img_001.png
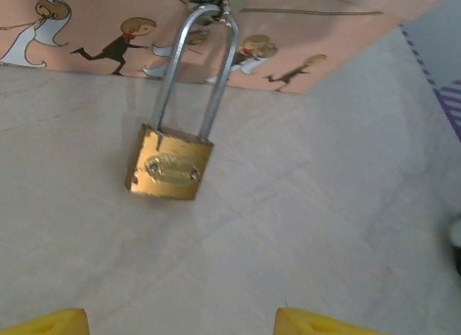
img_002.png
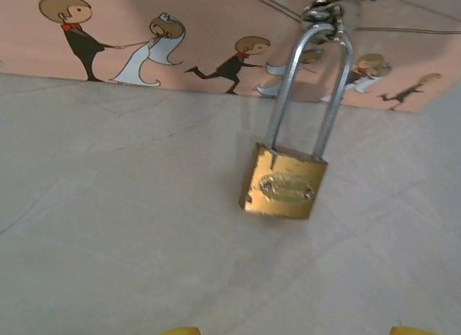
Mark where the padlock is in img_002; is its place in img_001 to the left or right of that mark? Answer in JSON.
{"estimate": "left"}
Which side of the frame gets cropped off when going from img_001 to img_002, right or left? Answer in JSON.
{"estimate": "right"}
